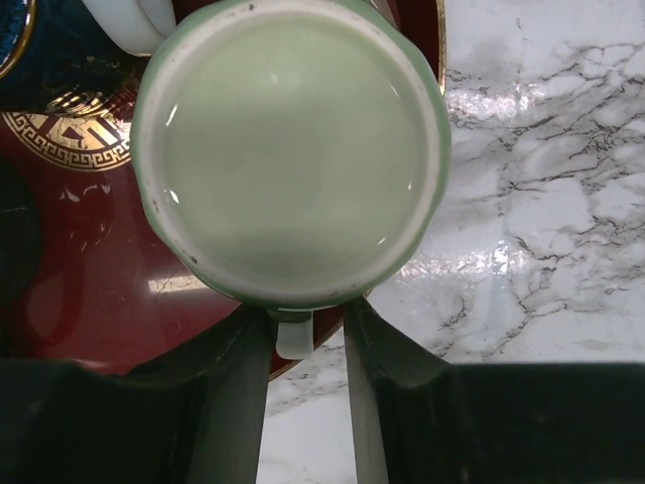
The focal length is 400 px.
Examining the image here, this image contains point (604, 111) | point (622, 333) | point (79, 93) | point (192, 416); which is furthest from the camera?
point (622, 333)

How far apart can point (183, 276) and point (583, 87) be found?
209 mm

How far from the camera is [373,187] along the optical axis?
0.10m

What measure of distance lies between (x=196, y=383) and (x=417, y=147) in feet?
0.23

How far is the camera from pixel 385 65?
89 millimetres

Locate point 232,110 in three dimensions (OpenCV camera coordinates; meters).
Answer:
(-0.021, -0.031, 0.090)

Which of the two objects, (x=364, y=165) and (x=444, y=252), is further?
(x=444, y=252)

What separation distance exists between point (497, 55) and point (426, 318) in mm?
129

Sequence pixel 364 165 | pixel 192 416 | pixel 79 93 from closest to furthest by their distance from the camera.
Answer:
pixel 192 416
pixel 364 165
pixel 79 93

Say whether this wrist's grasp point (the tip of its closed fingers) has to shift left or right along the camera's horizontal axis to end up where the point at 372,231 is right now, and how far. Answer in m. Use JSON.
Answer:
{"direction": "right", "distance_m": 0.018}

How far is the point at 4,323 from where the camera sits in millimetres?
191

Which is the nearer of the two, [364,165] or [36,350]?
[364,165]

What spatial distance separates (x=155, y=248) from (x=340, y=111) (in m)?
0.13

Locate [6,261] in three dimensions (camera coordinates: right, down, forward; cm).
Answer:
(-13.3, 0.6, 16.3)

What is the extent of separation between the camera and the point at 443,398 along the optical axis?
1.41 inches

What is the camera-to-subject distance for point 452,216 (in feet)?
0.64

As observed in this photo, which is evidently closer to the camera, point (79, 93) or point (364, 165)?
point (364, 165)

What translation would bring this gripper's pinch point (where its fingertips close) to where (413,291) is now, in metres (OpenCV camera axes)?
(0.052, 0.004, 0.054)

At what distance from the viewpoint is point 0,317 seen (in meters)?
0.19

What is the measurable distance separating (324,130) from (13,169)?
0.16 m

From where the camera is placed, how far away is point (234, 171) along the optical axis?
0.09m

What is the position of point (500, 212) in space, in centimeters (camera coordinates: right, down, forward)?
(8.7, -1.7, 19.4)

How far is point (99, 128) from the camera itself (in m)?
0.17

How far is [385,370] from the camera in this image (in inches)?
2.88

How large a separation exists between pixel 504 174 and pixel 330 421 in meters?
0.16

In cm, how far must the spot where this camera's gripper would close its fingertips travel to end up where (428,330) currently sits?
8.9

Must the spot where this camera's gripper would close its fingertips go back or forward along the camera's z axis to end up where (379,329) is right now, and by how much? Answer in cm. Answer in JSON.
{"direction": "back", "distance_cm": 4.9}
